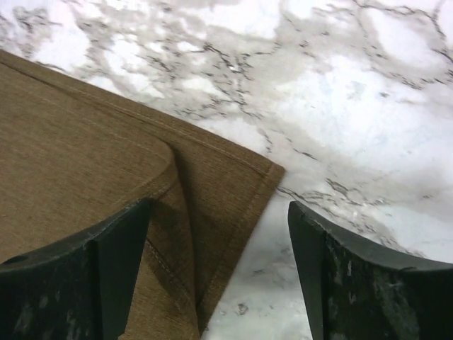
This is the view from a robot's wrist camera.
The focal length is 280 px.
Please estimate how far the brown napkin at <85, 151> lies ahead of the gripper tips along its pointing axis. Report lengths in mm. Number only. 43
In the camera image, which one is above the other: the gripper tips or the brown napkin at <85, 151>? The brown napkin at <85, 151>.
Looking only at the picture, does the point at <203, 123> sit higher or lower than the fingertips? Higher.
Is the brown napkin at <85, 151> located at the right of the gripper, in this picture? No.
